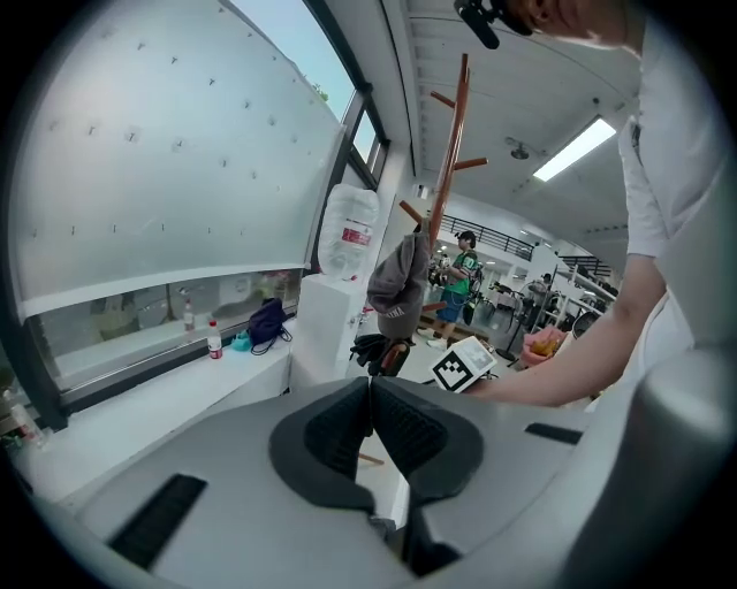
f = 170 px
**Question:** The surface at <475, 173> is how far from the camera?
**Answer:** around 2396 millimeters

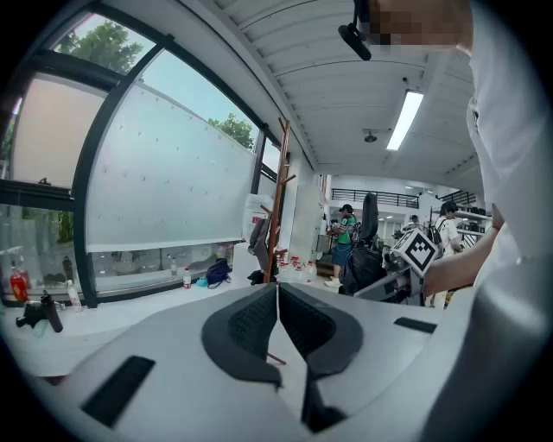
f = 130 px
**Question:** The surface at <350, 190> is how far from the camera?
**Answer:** around 4719 millimeters

